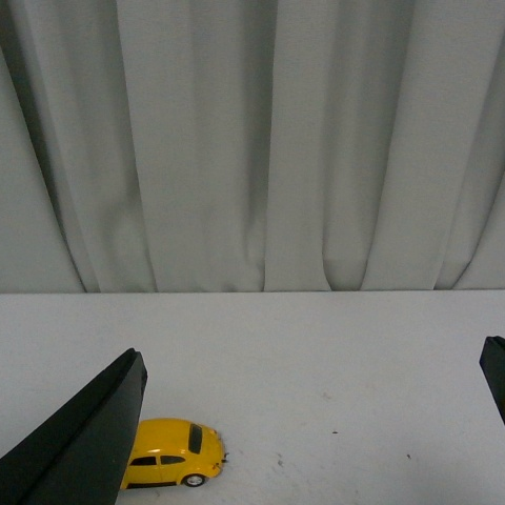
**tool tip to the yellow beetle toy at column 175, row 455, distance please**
Looks like 27.0 cm.

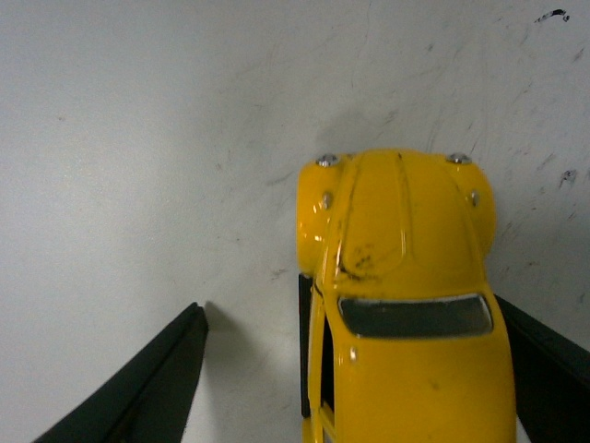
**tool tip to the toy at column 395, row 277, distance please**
Looks like 3.3 cm.

